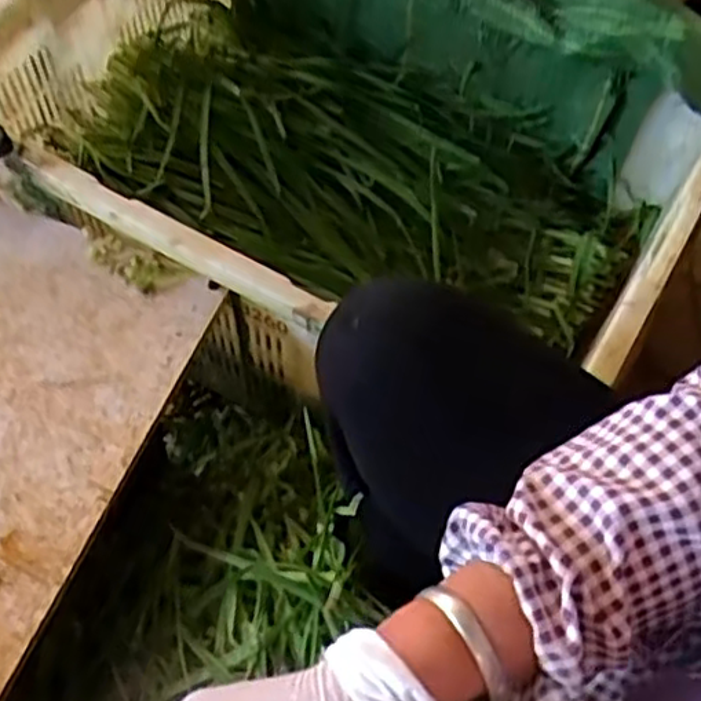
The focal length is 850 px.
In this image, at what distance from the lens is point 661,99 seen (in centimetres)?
80.6

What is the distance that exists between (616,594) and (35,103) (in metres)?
0.746

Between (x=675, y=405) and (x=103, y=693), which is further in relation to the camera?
(x=103, y=693)

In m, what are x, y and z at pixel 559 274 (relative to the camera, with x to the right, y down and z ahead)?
(0.221, -0.079, 0.895)

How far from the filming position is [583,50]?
791mm

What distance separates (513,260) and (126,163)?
41.0 centimetres

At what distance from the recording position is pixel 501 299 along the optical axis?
898 millimetres

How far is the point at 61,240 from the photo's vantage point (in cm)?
72.9

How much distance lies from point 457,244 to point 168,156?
306 millimetres

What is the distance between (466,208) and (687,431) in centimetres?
55.5

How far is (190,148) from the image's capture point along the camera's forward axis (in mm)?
876

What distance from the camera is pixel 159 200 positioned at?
2.875 feet

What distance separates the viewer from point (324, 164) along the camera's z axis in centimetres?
88.5

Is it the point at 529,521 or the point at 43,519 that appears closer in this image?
the point at 529,521

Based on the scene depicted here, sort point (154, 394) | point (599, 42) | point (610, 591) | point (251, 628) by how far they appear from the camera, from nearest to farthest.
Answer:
point (610, 591)
point (251, 628)
point (154, 394)
point (599, 42)

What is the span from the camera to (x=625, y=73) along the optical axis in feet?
2.710

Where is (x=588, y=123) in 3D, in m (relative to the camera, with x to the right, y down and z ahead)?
(0.258, -0.245, 0.928)

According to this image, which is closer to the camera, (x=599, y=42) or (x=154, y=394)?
(x=154, y=394)

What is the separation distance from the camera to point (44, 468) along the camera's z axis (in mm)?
629

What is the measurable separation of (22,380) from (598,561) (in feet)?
1.552

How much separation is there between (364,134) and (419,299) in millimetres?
434

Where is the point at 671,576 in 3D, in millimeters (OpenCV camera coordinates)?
(142, 100, 367)

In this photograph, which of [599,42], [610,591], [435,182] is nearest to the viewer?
[610,591]
